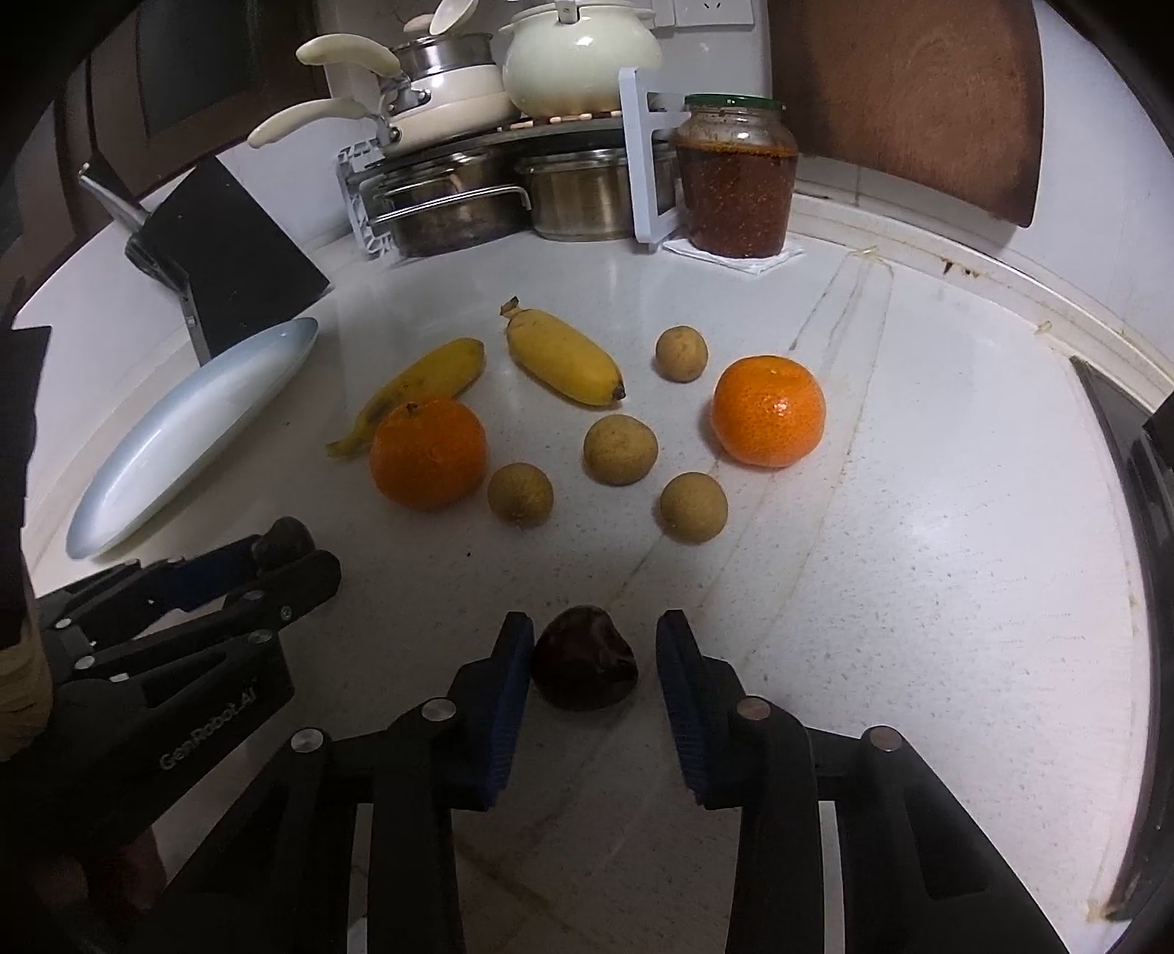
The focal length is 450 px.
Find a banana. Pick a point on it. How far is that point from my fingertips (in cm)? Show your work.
Where the fingertips would meet: at (597, 629), depth ≈ 12.9 cm
Banana: at (560, 356), depth ≈ 20.3 cm
Forward = object depth - fingertip depth = 20.3 - 12.9 = 7.4 cm
Right of the fingertips ≈ -1.6 cm
Down from the fingertips ≈ -10.5 cm
Straight-line distance = √(forward² + right² + down²) = √(7.4² + (-1.6)² + (-10.5)²) = 12.9 cm
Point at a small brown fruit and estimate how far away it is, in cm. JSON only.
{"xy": [682, 356], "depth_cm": 20.2}
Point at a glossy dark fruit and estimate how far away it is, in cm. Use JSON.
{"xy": [580, 667], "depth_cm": 10.7}
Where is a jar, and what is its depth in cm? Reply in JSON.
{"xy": [735, 147], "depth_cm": 24.7}
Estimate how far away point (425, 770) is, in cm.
6.1
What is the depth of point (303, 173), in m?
0.377
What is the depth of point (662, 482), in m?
0.174
